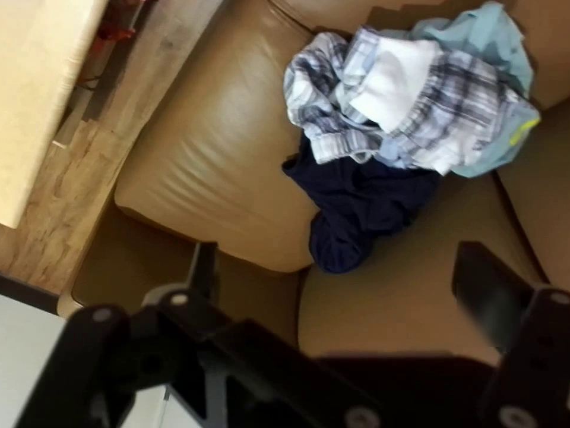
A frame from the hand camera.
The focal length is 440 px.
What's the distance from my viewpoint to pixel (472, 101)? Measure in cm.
60.4 cm.
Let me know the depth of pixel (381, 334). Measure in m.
0.873 m.
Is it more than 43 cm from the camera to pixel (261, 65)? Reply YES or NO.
YES.
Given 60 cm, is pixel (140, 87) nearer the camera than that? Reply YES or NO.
NO.
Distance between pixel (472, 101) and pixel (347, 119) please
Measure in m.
0.166 m.
